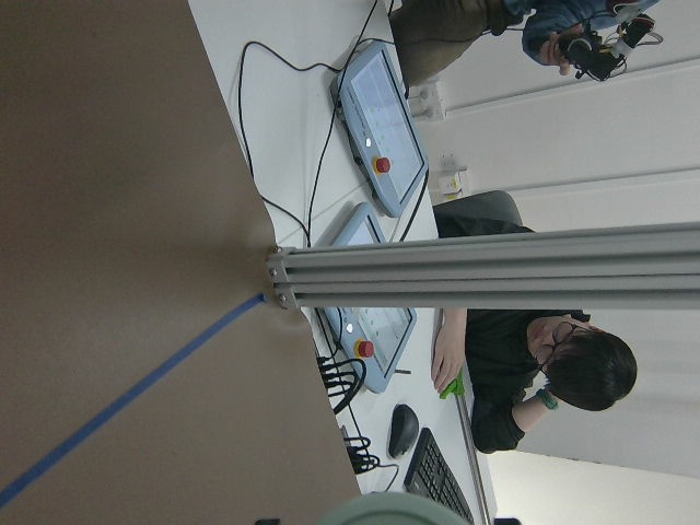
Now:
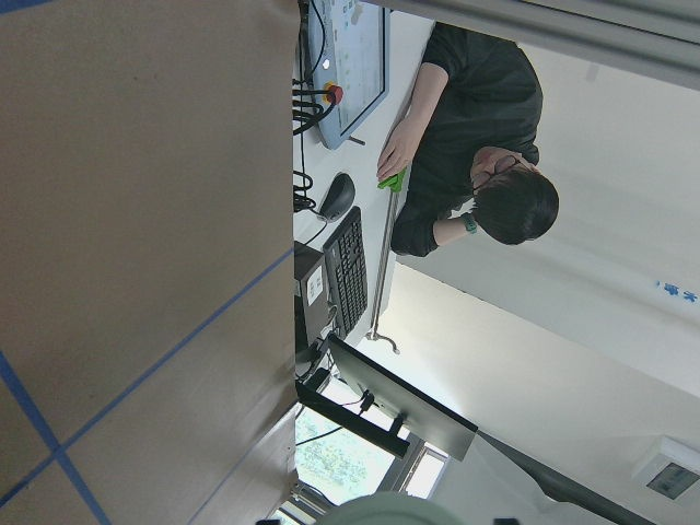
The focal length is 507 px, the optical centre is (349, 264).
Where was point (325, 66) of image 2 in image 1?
[349, 330]
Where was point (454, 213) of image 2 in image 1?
[528, 392]
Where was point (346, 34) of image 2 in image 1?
hidden
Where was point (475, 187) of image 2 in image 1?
[541, 363]
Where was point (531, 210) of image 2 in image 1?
[607, 370]
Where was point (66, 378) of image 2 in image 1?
out of view
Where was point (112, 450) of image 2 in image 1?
out of view
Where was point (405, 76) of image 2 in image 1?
hidden
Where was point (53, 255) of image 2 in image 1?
out of view
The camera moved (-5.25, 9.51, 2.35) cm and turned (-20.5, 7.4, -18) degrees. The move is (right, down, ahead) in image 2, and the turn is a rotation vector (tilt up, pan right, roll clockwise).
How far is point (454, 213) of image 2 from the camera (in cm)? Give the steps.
Same point in image 1: (528, 392)
Lens distortion: small
Without the rotation = (528, 392) rotated by (20.5, -7.4, 18) degrees = (435, 245)
Shift in y = 245 - 213 = 32 px
Pixels from centre = 245 - 264 = -19 px
Depth = (focal length × move down - pixels from centre × move ahead) / shift = (507 × 9.51 - (-19) × 2.35) / 32 = (4821.57 - (-44.65)) / 32 = 4866.22 / 32 = 152.1 cm
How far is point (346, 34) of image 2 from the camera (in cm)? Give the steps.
Same point in image 1: hidden, so can't triangulate
Estimated depth ≈ 79.2 cm
